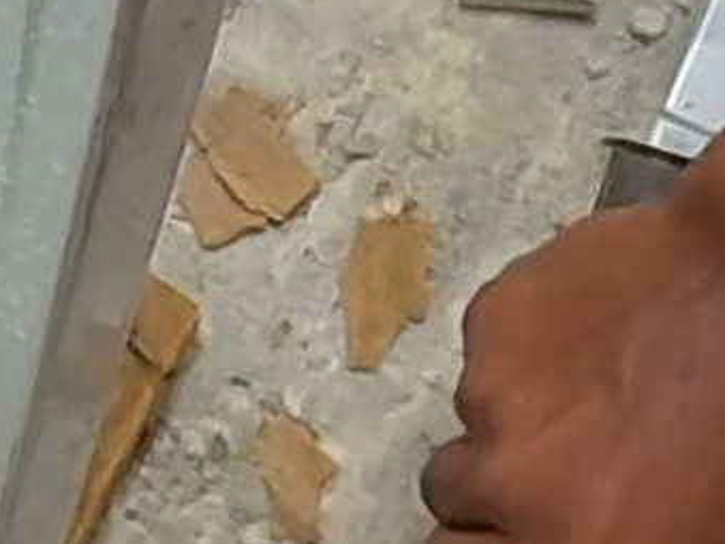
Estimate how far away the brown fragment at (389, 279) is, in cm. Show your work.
Edge pixels: (390, 213), (373, 370)
Real span ≈ 5.2 cm
Span in the image = sqrt((390 - 373)^2 + (370 - 213)^2) = 158 px
Focal length ≈ 1440 px
Depth = focal length * real span / span in the image = 1440 * 5.2 / 158 = 47.4 cm
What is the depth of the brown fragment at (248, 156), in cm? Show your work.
Edge pixels: (208, 95), (264, 228)
Real span ≈ 4.9 cm
Span in the image = sqrt((264 - 208)^2 + (228 - 95)^2) = 144 px
Depth = focal length * real span / span in the image = 1440 * 4.9 / 144 = 49.0 cm
